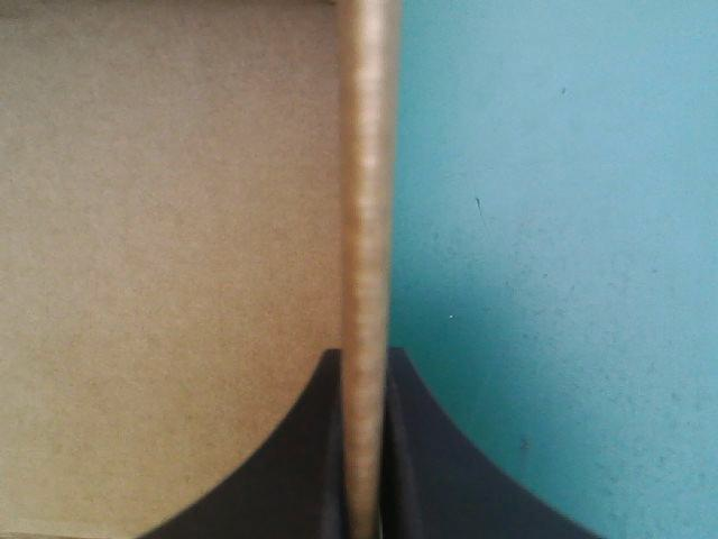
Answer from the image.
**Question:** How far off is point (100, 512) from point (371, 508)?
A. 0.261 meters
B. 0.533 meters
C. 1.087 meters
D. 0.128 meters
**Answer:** D

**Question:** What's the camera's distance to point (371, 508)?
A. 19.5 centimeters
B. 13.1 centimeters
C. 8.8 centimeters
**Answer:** C

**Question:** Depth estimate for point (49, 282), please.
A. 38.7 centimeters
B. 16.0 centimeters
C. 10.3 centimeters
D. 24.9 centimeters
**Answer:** B

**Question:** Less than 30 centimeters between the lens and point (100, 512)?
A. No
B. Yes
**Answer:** B

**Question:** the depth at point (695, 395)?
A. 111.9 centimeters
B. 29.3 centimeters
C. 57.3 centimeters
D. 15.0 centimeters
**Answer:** B

